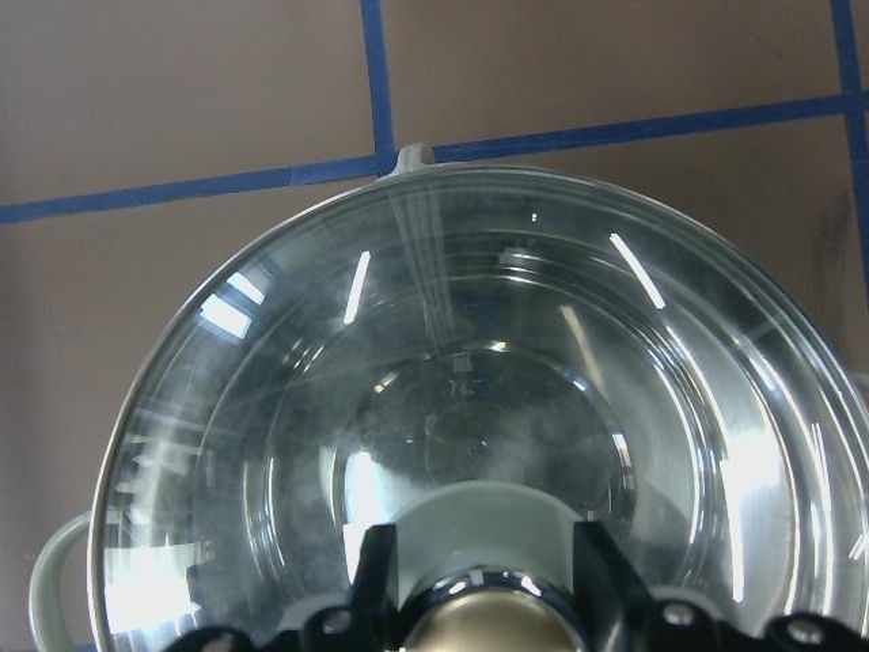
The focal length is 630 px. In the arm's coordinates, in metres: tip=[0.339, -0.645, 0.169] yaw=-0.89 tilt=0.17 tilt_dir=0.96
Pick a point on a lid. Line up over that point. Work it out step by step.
Lid: pixel (535, 329)
Where the gripper would land: (485, 557)
Error right in the image: about 0.025 m
Error up in the image: about 0.065 m
Image right, in the arm's axes = (cos(yaw), sin(yaw)) = (cos(-0.89), sin(-0.89)) = (0.629, -0.777)
Image up, in the arm's axes = (-sin(yaw), cos(yaw)) = (0.777, 0.629)
Move = error right * image right + error up * image up = 0.025 * (0.629, -0.777) + 0.065 * (0.777, 0.629) = (0.066, 0.021) m
Target = tip + move = (0.339, -0.645) + (0.066, 0.021) = (0.405, -0.624) m
Length of the move = sqrt(0.066^2 + 0.021^2) = 0.069 m
Lined up before the move (within 0.02 m)? 0.069 >= 0.02, so no
